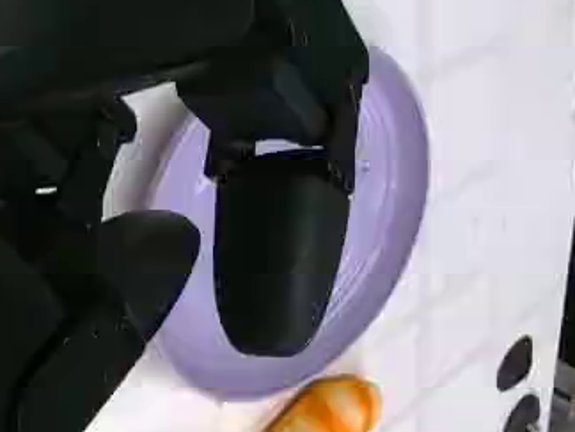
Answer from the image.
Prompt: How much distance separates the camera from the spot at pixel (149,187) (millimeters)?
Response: 308 millimeters.

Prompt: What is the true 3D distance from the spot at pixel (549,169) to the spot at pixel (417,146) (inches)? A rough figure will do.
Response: 9 inches.

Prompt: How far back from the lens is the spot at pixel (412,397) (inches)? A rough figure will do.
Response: 21 inches.

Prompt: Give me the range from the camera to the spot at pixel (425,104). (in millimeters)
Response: 437 millimeters.

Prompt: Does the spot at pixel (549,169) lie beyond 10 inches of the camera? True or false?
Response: True.

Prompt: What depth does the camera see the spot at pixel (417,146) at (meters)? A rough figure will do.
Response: 0.40 meters.

